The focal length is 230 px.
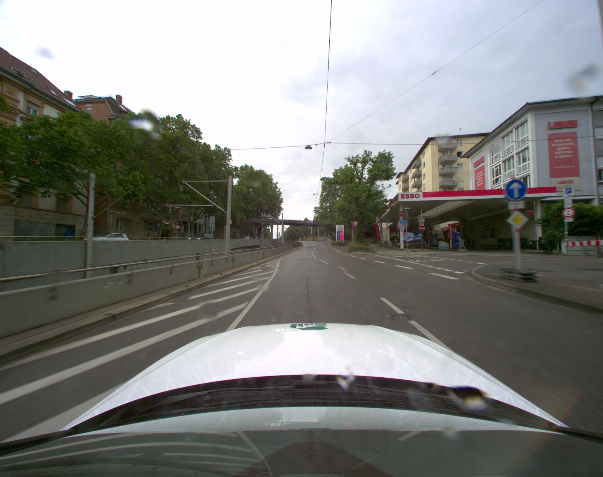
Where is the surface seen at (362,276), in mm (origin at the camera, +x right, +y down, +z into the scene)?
(2243, 1537, 8989)

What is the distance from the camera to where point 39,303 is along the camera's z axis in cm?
374

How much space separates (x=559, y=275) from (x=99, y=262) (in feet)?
68.6

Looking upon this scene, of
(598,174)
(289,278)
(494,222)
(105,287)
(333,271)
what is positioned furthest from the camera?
(494,222)

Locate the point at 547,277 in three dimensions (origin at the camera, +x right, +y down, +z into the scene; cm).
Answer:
(702, 116, 654)

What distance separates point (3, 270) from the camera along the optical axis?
9272 millimetres

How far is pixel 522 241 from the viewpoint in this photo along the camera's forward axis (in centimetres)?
2554

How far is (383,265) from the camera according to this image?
484 inches

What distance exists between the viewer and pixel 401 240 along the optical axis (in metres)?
25.8

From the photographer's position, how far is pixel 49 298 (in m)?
3.88

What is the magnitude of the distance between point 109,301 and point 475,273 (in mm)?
10646

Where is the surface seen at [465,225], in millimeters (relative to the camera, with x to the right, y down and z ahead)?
(28410, -2125, 40009)

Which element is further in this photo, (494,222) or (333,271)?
(494,222)

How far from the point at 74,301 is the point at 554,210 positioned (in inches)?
1207

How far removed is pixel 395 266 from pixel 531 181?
26.1 meters

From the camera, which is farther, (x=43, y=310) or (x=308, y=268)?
(x=308, y=268)

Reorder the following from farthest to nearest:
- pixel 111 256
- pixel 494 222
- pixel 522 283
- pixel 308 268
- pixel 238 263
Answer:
pixel 494 222, pixel 111 256, pixel 238 263, pixel 308 268, pixel 522 283

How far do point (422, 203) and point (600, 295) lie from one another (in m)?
24.8

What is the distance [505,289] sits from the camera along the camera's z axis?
6027 mm

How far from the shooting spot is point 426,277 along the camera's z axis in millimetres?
8406

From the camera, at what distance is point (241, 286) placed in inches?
302

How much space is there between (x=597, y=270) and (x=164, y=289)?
44.6 feet

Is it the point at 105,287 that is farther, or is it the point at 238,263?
the point at 238,263
